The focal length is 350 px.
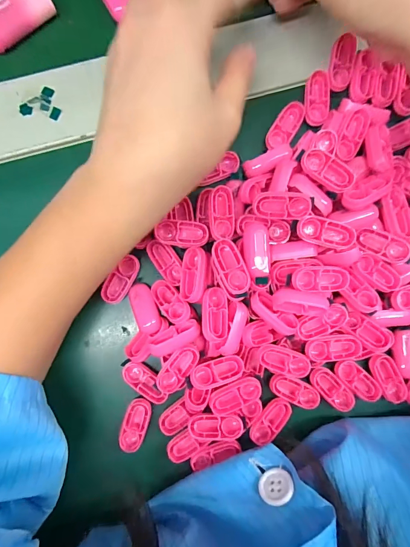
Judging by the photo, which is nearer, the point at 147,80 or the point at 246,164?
the point at 147,80

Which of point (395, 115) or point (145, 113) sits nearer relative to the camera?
point (145, 113)

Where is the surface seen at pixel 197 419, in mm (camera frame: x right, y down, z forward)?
(-5, 93, 217)

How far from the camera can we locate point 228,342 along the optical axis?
20.9cm

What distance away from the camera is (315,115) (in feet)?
0.797

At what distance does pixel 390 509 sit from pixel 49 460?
0.601ft

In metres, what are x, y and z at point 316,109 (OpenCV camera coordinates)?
(0.075, -0.110, 0.242)

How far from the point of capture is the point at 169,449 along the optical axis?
22.2 centimetres

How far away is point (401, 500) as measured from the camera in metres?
0.182

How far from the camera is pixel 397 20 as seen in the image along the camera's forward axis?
0.598 feet

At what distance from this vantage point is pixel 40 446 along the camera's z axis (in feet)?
0.583

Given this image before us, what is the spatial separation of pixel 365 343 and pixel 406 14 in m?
0.175

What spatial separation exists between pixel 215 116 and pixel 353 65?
0.131 meters

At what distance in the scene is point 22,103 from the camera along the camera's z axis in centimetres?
23.5

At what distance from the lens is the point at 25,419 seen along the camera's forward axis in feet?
0.558

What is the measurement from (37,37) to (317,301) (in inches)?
10.19

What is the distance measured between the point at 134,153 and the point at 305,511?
0.655 ft

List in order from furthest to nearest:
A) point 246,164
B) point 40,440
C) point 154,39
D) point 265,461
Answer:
point 246,164
point 265,461
point 40,440
point 154,39

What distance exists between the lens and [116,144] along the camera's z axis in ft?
0.541

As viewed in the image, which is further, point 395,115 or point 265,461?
point 395,115

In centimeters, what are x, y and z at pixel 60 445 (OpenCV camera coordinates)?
(-8.1, 9.6, 18.8)

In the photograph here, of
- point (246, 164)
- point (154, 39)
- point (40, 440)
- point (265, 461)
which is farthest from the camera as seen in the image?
point (246, 164)

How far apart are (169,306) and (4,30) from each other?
0.209 meters
